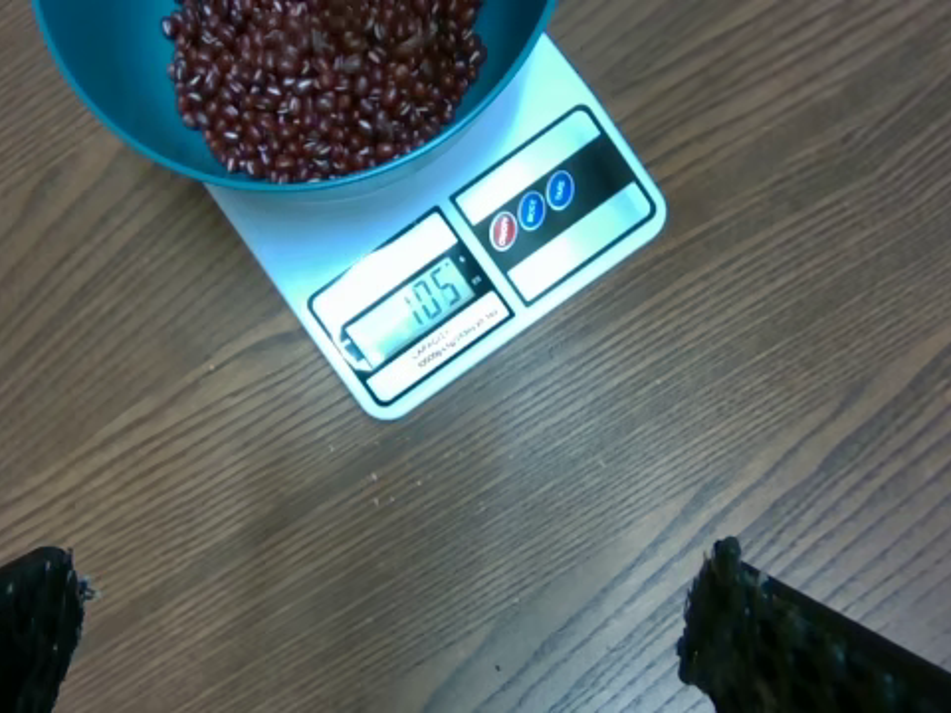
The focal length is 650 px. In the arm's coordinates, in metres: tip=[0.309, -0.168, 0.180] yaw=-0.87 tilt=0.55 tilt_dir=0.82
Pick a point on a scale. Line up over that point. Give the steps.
Scale: pixel (581, 90)
Where the gripper would land: (423, 472)
Gap right in the image ≈ 0.066 m
Gap up in the image ≈ 0.159 m
Image right, in the arm's axes = (cos(yaw), sin(yaw)) = (cos(-0.87), sin(-0.87)) = (0.645, -0.764)
Image up, in the arm's axes = (-sin(yaw), cos(yaw)) = (0.764, 0.645)
Move = gap right × image right + gap up × image up = 0.066 × (0.645, -0.764) + 0.159 × (0.764, 0.645) = (0.164, 0.052) m
Goal = tip + move = (0.309, -0.168) + (0.164, 0.052) = (0.473, -0.116) m
Distance to move = √(0.164² + 0.052²) = 0.172 m
Already lined up (within 0.02 m)? 0.172 ≥ 0.02, so no
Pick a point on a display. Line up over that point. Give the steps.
Display: pixel (428, 304)
Where the gripper would land: (423, 472)
Gap right in the image ≈ 0.002 m
Gap up in the image ≈ 0.071 m
Image right, in the arm's axes = (cos(yaw), sin(yaw)) = (cos(-0.87), sin(-0.87)) = (0.645, -0.764)
Image up, in the arm's axes = (-sin(yaw), cos(yaw)) = (0.764, 0.645)
Move = gap right × image right + gap up × image up = 0.002 × (0.645, -0.764) + 0.071 × (0.764, 0.645) = (0.056, 0.044) m
Goal = tip + move = (0.309, -0.168) + (0.056, 0.044) = (0.365, -0.124) m
Distance to move = √(0.056² + 0.044²) = 0.071 m
Already lined up (within 0.02 m)? 0.071 ≥ 0.02, so no
